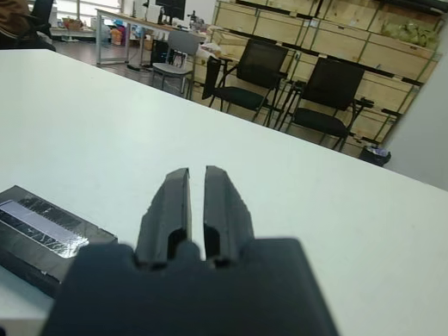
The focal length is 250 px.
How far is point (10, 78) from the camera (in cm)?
56.6
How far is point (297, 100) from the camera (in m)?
2.382
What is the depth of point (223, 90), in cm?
234.4
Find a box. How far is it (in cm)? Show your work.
Position in the image: (35, 238)
Endpoints: (9, 270), (51, 203)
Span in pixels = √((51 - 9)² + (270 - 203)²) = 79 px
Real span ≈ 6.2 cm
Depth = focal length × real span / span in pixels = 250 × 6.2 / 79 = 19.6 cm
